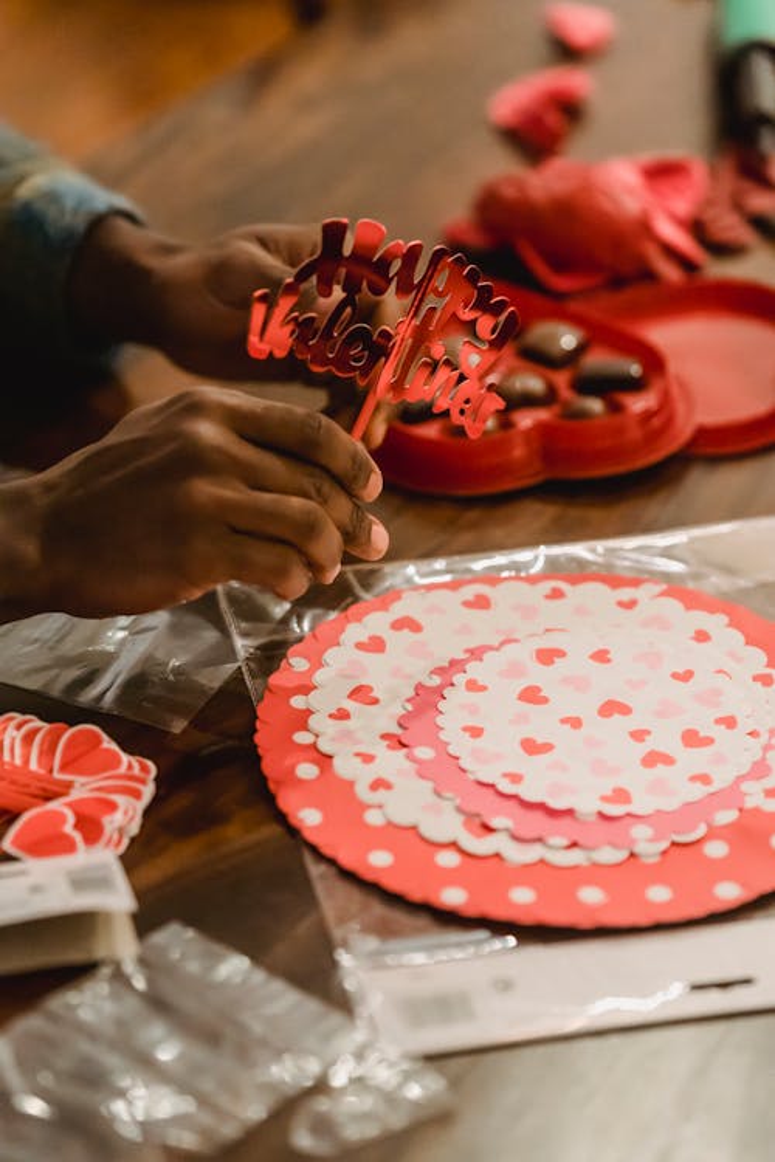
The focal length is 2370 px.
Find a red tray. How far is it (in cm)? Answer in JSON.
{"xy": [544, 426], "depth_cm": 120.1}
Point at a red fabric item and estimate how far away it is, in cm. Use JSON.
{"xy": [592, 219], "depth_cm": 140.3}
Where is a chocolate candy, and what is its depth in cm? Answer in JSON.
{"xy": [609, 375], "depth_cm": 122.4}
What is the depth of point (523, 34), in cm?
182.8
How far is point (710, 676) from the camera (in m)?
1.028
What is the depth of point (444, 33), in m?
1.845
